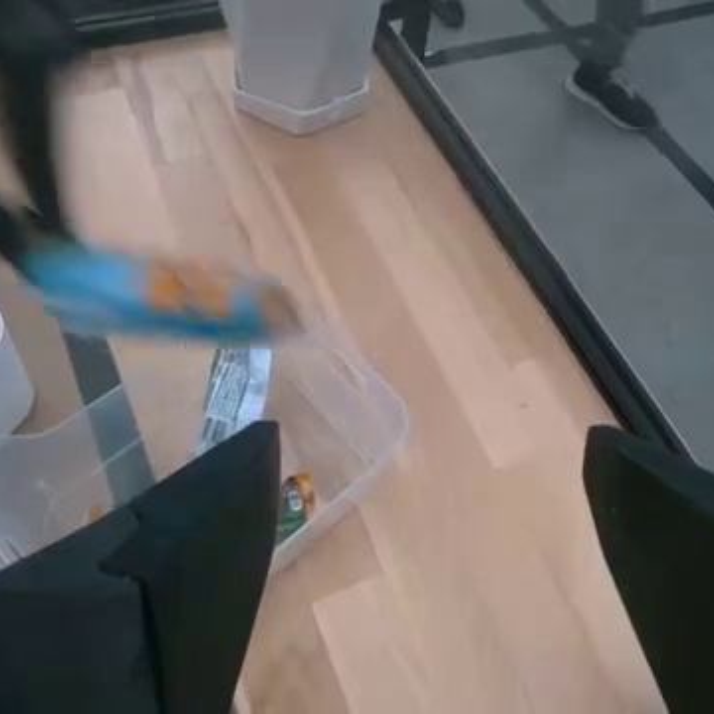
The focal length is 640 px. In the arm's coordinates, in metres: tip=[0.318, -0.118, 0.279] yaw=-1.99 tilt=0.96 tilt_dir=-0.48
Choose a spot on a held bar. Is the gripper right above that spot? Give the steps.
Held bar: at (147, 294)
Going straight down, the gripper lands at: (348, 688)
Offset right in the image ≈ -0.078 m
Offset up in the image ≈ 0.085 m
Image right, in the arm's axes = (cos(yaw), sin(yaw)) = (cos(-1.99), sin(-1.99)) = (-0.407, -0.913)
Image up, in the arm's axes = (-sin(yaw), cos(yaw)) = (0.913, -0.407)
Move = offset right × image right + offset up × image up = -0.078 × (-0.407, -0.913) + 0.085 × (0.913, -0.407) = (0.109, 0.037) m
New position = tip + move = (0.318, -0.118) + (0.109, 0.037) = (0.427, -0.081) m
Length of the move = √(0.109² + 0.037²) = 0.115 m
Lined up (within 0.02 m)? 0.115 ≥ 0.02, so no
